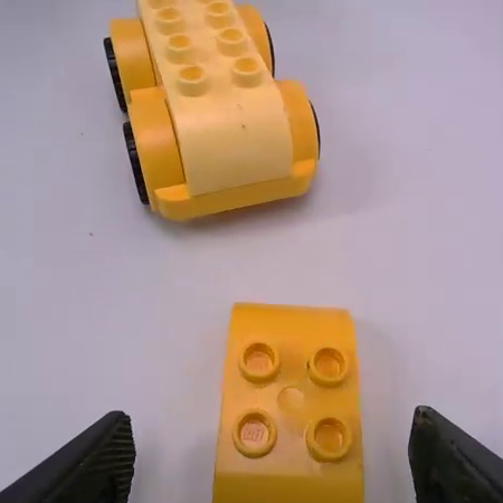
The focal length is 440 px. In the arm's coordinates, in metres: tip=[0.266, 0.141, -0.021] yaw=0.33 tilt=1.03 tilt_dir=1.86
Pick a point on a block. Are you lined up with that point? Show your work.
Block: pixel (290, 391)
Where the gripper would land if it went straight down: (270, 434)
Gap right in the picture ≈ 0.004 m
Gap up in the picture ≈ 0.009 m
Picture right, in the arm's axes = (cos(yaw), sin(yaw)) = (cos(0.33), sin(0.33)) = (0.946, 0.324)
Picture up, in the arm's axes = (-sin(yaw), cos(yaw)) = (-0.324, 0.946)
Move = gap right × picture right + gap up × picture up = 0.004 × (0.946, 0.324) + 0.009 × (-0.324, 0.946) = (0.001, 0.010) m
Target = tip + move = (0.266, 0.141) + (0.001, 0.010) = (0.267, 0.151) m
Distance to move = √(0.001² + 0.010²) = 0.010 m
Lined up (within 0.02 m)? 0.010 < 0.02, so yes
